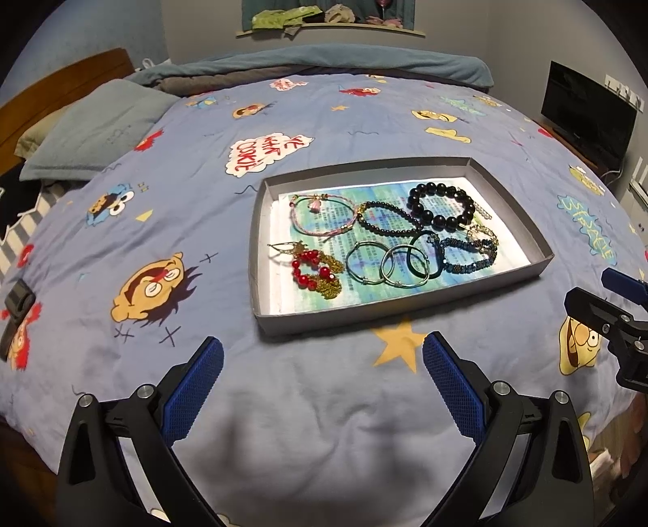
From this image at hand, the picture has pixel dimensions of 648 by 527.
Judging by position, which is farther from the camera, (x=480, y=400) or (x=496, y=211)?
(x=496, y=211)

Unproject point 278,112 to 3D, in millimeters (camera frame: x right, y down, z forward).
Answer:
(-113, -382, 523)

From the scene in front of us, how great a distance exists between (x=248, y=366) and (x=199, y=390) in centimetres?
10.9

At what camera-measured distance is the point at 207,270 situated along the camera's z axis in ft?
0.77

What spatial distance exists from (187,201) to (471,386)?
0.38 m

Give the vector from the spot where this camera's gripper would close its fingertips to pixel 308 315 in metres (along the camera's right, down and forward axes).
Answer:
(-0.011, -0.002, 0.039)

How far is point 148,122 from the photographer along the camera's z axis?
0.59m

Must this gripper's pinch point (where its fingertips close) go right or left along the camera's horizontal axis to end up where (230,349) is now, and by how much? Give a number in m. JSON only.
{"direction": "left", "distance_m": 0.075}

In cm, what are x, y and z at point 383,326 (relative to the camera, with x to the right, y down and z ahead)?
(4.7, 4.6, 19.1)

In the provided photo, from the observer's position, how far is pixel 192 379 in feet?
0.24

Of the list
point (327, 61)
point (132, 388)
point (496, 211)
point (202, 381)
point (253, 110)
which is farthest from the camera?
point (327, 61)

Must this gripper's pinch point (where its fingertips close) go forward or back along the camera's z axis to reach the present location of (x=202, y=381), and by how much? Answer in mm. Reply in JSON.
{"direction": "back", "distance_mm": 52}

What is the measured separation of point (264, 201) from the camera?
0.28 m

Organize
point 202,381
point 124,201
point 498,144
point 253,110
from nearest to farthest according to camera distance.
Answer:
1. point 202,381
2. point 124,201
3. point 498,144
4. point 253,110

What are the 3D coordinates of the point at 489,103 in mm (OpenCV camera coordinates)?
(653, -648, 661)

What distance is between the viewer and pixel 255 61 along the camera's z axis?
79.1 centimetres

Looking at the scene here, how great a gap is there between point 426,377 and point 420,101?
0.74m

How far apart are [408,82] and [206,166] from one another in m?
0.91

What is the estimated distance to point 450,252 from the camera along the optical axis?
0.23 meters

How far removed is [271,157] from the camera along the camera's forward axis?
369 mm

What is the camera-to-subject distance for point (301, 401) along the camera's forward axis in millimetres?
164

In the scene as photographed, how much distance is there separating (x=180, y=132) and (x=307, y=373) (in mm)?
646

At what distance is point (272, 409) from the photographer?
0.16 meters

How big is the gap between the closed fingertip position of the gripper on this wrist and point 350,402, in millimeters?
75

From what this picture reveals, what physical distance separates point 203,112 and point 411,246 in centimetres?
73.7

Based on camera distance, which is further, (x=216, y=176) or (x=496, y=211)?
(x=216, y=176)

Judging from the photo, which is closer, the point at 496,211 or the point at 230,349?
the point at 230,349
